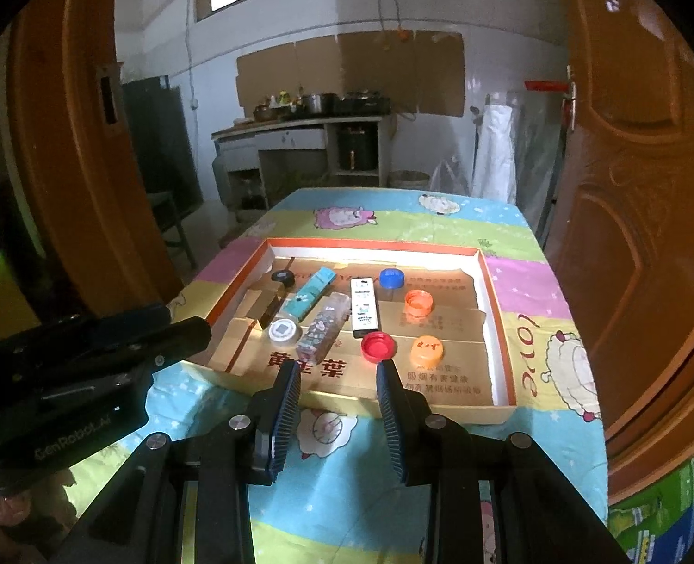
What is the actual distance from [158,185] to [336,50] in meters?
1.970

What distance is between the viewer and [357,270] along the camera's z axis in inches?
14.72

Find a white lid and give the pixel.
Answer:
(283, 331)

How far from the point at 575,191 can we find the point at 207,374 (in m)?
1.077

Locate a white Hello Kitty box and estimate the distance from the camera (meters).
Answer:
(363, 307), 0.295 meters

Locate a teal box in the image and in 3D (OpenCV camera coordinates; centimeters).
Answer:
[309,294], at (-4.2, 1.3, 31.6)

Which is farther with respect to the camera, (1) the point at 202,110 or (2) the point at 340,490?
(1) the point at 202,110

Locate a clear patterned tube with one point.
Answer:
(323, 331)

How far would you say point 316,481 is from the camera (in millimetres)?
171

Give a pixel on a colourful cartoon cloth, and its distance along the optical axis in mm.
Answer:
(392, 217), 506 mm

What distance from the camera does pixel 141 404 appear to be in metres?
0.074

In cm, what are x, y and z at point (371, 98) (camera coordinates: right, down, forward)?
(14.6, -104.5, 137.9)

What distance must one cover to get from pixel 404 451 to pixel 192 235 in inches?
97.14

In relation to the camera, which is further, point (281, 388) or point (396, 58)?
point (396, 58)

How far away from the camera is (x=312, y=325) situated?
10.66 inches

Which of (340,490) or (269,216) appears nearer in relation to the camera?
(340,490)

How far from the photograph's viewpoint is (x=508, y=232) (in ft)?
1.494

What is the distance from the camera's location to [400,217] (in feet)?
1.651

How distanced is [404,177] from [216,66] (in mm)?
1974

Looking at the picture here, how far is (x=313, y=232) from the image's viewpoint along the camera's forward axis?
1.587 ft

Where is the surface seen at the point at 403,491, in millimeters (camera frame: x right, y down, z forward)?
(41, 148, 161)

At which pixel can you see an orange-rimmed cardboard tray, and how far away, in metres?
(496, 319), 0.256 metres

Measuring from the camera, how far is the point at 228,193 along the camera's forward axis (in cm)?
208.4
